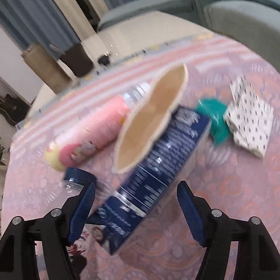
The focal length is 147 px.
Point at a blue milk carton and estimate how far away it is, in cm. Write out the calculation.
Location: (156, 183)
Edges: (136, 166), (165, 190)
Apparent size = sqrt((165 - 136)^2 + (190 - 166)^2) = 38 px
Real size: about 2.5 cm
Distance from the camera = focal length * real size / apparent size = 147 * 2.5 / 38 = 9.7 cm
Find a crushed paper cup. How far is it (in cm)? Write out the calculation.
Location: (151, 119)
Edges: (132, 107), (165, 127)
Apparent size = sqrt((165 - 132)^2 + (127 - 107)^2) = 39 px
Real size: about 2.6 cm
Distance from the camera = focal length * real size / apparent size = 147 * 2.6 / 39 = 9.8 cm
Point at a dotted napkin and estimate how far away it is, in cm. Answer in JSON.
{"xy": [251, 122], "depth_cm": 12.1}
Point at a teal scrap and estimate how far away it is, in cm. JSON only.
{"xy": [214, 118], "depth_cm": 13.1}
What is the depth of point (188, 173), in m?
0.13
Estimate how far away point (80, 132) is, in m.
0.17
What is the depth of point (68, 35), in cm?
138.0
